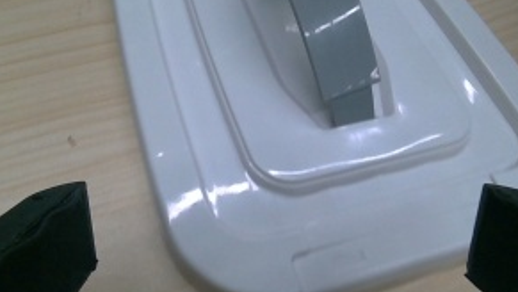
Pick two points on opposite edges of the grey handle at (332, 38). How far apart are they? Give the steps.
True size ≈ 2.5 cm
Edge pixels: (306, 47), (367, 27)
Size in pixels = √((367 − 306)² + (47 − 27)²) = 64 px
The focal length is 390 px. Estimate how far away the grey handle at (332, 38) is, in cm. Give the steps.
Depth = focal length × true size ÷ size in pixels = 390 × 2.5 ÷ 64 = 15.2 cm
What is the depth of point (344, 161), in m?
0.15
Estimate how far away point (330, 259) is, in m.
0.13
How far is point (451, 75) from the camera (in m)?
0.18
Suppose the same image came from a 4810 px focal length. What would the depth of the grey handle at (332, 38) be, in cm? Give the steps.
Depth = focal length × true size ÷ size in pixels = 4810 × 2.5 ÷ 64 = 187.9 cm
